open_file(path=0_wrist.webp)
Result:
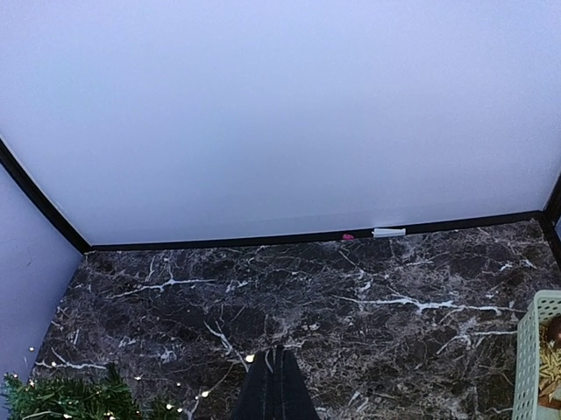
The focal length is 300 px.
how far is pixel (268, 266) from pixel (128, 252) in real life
0.378 metres
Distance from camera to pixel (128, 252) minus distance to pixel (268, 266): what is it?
0.138 metres
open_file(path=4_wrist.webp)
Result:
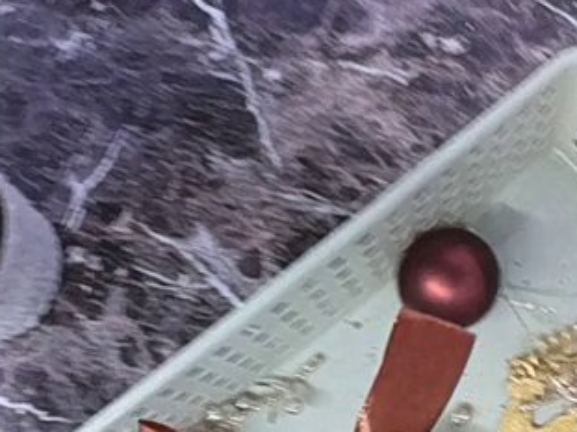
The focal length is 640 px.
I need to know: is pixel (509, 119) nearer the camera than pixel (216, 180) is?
yes
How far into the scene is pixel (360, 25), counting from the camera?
0.376 metres
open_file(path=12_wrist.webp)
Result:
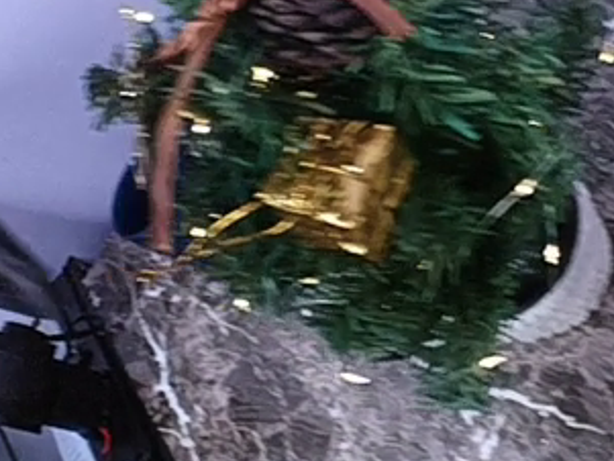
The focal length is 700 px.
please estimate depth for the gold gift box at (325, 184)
0.188 metres
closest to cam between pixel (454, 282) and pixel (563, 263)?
pixel (454, 282)
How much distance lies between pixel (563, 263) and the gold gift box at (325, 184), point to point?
0.172 metres
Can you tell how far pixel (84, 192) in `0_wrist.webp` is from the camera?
0.612 metres
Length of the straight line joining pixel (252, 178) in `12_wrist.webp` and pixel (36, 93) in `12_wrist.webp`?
0.567 metres
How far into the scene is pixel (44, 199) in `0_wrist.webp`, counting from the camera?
0.647 metres
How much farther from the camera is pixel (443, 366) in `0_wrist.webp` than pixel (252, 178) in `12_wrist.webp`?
0.132 metres
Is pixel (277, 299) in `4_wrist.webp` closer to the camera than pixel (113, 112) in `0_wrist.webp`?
yes
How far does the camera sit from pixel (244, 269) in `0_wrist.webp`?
0.556 metres
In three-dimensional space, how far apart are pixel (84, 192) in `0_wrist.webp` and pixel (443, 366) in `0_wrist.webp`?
0.780 metres
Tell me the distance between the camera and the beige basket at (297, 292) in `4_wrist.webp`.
0.256 metres
